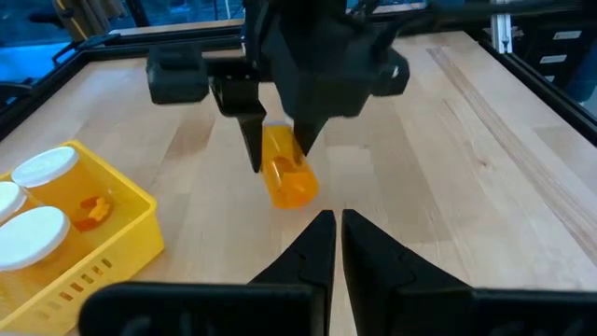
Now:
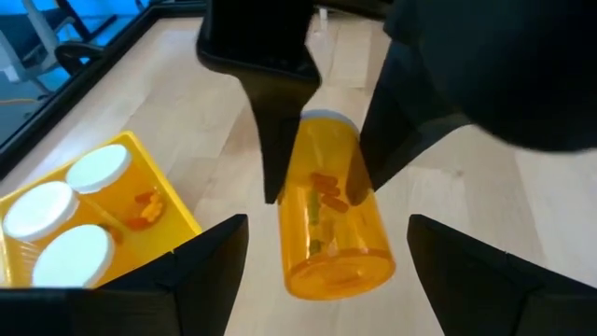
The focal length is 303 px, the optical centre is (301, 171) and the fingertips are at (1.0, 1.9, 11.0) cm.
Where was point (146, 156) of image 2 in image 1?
[95, 157]
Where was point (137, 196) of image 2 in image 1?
[83, 201]
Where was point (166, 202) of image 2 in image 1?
[113, 202]
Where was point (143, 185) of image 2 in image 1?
[89, 189]
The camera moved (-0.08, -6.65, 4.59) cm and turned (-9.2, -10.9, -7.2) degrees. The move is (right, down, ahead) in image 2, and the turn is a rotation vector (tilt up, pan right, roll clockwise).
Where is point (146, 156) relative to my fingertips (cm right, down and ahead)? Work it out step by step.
Match in image 1: (95, 157)
Lens distortion: small
Without the rotation = (95, 157) rotated by (9.2, 10.9, 7.2) degrees = (172, 91)
Shift in y = 91 − 156 = -65 px
Pixels from centre = 91 − 171 = -80 px
Depth = (focal length × move down − pixels from centre × move ahead) / shift = (303 × (-6.65) − (-80) × 4.59) / (-65) = (-2014.95 − (-367.2)) / (-65) = -1647.75 / (-65) = 25.4 cm
Right of the camera = (x − centre x) × depth / focal length = (146 − 301) × 25.4 / 303 = -13.0 cm
Down from the camera = (y − centre y) × depth / focal length = (156 − 171) × 25.4 / 303 = -1.3 cm
From the fingertips = (right, down, depth) − fingertips = (-13.0, -1.3, 25.4) − (1.0, 1.9, 11.0) = (-14.0, -3.2, 14.4) cm
If I closed now, would that point be between the fingertips? no
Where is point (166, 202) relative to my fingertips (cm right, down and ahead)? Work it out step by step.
Match in image 1: (113, 202)
Lens distortion: small
Without the rotation = (113, 202) rotated by (9.2, 10.9, 7.2) degrees = (186, 134)
Shift in y = 134 − 202 = -68 px
Pixels from centre = 134 − 171 = -37 px
Depth = (focal length × move down − pixels from centre × move ahead) / shift = (303 × (-6.65) − (-37) × 4.59) / (-68) = (-2014.95 − (-169.83)) / (-68) = -1845.12 / (-68) = 27.1 cm
Right of the camera = (x − centre x) × depth / focal length = (166 − 301) × 27.1 / 303 = -12.1 cm
Down from the camera = (y − centre y) × depth / focal length = (202 − 171) × 27.1 / 303 = 2.8 cm
From the fingertips = (right, down, depth) − fingertips = (-12.1, 2.8, 27.1) − (1.0, 1.9, 11.0) = (-13.1, 0.9, 16.1) cm
If I closed now, would that point be between the fingertips? no
